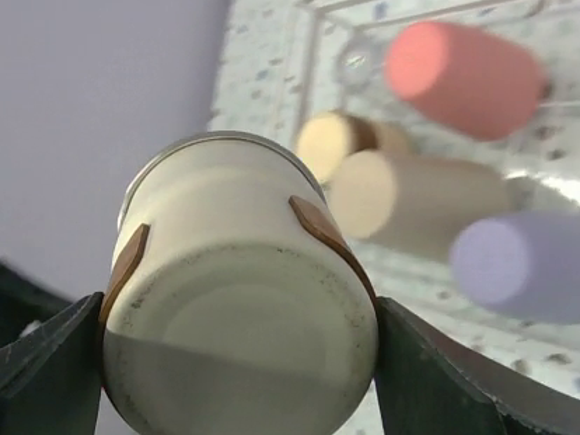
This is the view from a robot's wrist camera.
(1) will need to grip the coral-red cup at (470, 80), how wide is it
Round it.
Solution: approx. 7 cm
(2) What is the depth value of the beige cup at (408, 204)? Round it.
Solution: approx. 36 cm
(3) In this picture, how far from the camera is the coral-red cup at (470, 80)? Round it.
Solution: approx. 36 cm
